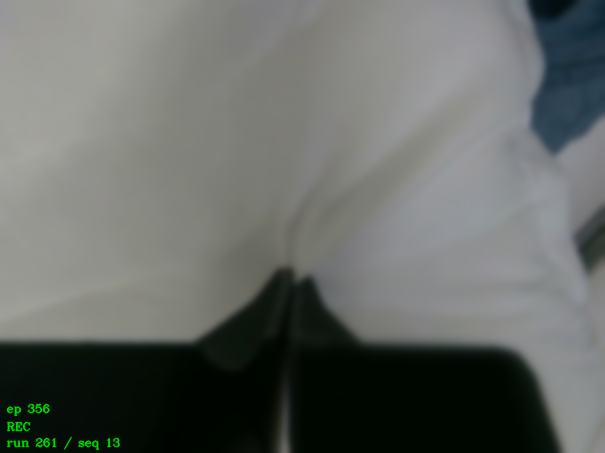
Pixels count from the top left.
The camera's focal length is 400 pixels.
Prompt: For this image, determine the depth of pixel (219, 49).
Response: It's roughly 16.3 centimetres from the lens.

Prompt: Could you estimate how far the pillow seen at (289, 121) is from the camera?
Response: Somewhere near 16.1 centimetres.

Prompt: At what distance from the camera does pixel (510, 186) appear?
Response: Around 16.1 centimetres.

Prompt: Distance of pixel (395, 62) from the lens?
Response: Roughly 15.0 centimetres from the viewpoint.

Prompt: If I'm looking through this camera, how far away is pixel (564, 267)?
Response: 17.5 centimetres or so.

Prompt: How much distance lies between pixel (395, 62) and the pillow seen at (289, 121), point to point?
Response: I get 4.6 centimetres.

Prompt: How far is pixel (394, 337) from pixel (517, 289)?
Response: 5.8 centimetres or so.

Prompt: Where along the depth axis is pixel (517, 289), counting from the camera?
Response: 16.9 centimetres from the camera.

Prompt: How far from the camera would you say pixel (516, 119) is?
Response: Its depth is about 15.7 centimetres.

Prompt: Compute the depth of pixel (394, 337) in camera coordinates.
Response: Around 16.4 centimetres.

